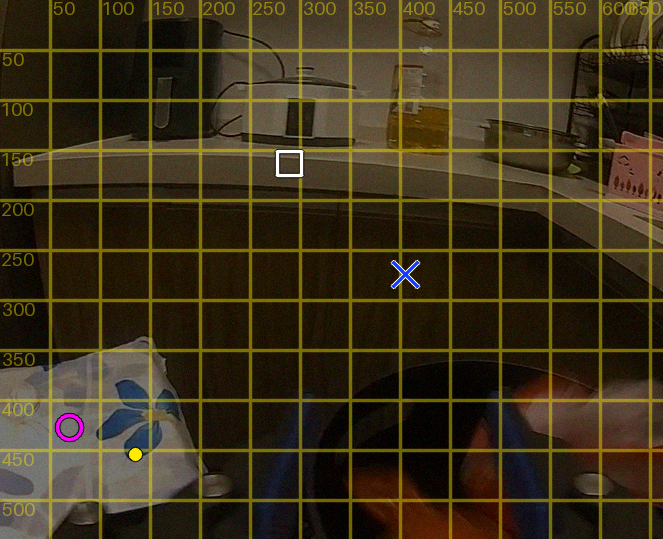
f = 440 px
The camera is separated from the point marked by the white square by 68.8 cm.
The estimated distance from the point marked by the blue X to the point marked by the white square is 27.5 cm.
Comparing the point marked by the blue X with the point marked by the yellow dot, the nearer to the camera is the point marked by the yellow dot.
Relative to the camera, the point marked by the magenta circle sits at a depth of 31.1 cm.
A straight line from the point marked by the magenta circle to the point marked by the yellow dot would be 7.6 cm long.
